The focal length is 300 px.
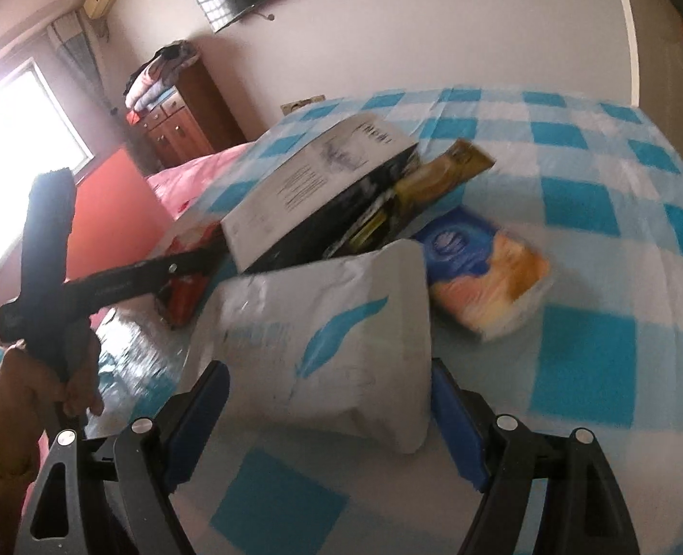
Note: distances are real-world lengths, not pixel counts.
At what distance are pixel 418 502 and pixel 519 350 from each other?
0.259 ft

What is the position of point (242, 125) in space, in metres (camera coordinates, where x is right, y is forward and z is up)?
(-0.720, 1.914, 1.138)

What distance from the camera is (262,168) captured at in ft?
1.137

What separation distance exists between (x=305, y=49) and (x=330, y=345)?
1.686 m

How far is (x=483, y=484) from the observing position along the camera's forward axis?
56 mm

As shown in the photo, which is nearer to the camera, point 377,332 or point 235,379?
point 377,332

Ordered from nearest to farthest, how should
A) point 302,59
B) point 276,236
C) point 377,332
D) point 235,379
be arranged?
point 377,332 < point 235,379 < point 276,236 < point 302,59

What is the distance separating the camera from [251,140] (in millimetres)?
2026

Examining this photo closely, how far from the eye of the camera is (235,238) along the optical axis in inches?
7.24

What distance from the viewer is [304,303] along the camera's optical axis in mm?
140

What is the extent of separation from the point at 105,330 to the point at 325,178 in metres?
0.298

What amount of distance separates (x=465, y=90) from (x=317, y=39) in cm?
131.9

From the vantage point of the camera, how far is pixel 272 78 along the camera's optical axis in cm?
147.8

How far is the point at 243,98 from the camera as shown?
169.1cm

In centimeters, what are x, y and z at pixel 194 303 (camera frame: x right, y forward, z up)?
(-11.6, 21.5, -2.1)

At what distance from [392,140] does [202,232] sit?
0.173 metres

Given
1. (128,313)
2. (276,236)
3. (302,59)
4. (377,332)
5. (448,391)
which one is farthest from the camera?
(302,59)

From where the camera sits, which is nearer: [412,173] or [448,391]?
[448,391]

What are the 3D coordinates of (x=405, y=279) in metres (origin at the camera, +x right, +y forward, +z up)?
(0.027, 0.123, -0.001)

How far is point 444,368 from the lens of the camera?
0.334 ft

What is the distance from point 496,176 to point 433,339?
140mm

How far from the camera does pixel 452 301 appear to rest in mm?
127

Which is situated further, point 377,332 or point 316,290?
point 316,290
